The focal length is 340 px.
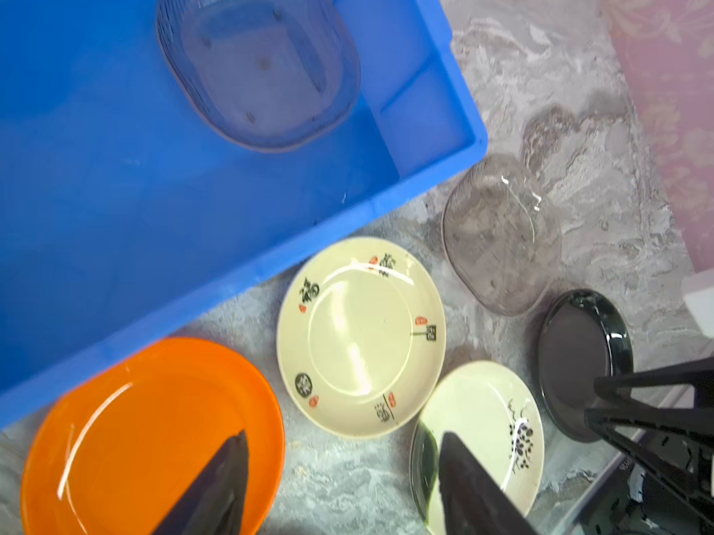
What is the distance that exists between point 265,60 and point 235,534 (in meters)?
0.294

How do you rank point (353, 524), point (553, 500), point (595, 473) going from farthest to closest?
1. point (595, 473)
2. point (553, 500)
3. point (353, 524)

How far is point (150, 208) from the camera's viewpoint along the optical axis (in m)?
0.235

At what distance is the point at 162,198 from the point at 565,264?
41.9 centimetres

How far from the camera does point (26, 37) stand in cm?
21.2

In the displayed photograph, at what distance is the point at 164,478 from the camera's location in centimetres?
23.0

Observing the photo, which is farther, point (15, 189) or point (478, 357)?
point (478, 357)

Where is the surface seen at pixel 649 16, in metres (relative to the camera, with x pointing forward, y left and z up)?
(0.482, -0.406, 0.327)

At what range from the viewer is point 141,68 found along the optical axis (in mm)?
239

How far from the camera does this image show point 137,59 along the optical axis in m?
0.238

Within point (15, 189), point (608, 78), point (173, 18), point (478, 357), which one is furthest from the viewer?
point (608, 78)

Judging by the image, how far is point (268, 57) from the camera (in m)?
0.276

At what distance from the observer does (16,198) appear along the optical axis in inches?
8.07

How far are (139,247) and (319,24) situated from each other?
225mm

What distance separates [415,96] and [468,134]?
2.14 inches

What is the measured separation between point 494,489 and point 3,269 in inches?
10.99

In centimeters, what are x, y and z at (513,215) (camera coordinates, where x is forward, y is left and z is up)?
(38.2, -17.1, 5.4)

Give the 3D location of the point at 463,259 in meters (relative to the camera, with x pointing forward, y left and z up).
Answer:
(0.351, -0.106, 0.008)

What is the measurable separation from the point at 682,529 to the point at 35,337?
1.909ft

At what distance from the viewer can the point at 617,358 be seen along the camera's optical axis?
41.4 centimetres

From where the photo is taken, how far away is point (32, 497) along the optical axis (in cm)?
19.3

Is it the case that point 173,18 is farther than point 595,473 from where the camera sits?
No

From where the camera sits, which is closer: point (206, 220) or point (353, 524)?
point (206, 220)
